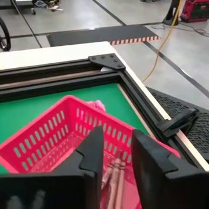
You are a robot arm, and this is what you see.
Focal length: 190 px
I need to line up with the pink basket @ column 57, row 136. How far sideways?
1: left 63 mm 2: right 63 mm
1
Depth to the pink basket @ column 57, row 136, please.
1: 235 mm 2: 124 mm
1
